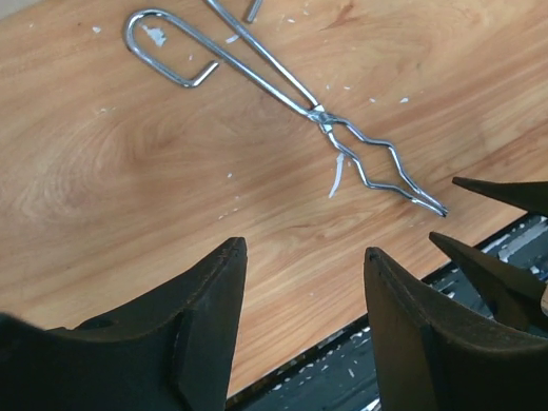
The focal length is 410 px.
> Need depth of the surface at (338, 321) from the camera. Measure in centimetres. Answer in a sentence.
From the viewpoint of this photo, the surface at (338, 321) is 30.1 cm away.
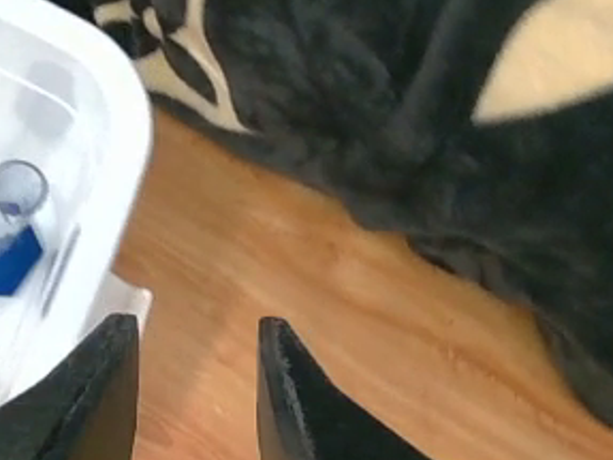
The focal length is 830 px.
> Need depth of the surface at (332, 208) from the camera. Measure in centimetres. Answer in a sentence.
From the viewpoint of this photo, the surface at (332, 208) is 50.8 cm away.
